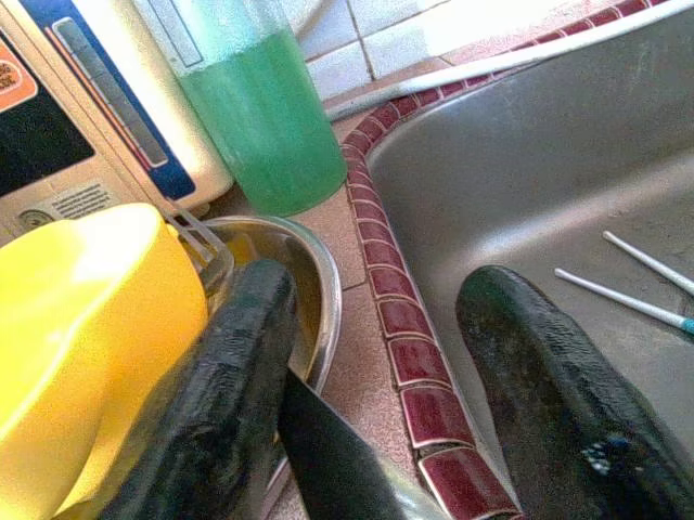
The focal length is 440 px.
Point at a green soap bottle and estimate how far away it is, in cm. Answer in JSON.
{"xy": [232, 51], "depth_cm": 19.1}
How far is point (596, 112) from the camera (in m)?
0.331
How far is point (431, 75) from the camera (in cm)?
31.8
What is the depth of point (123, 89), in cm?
20.2
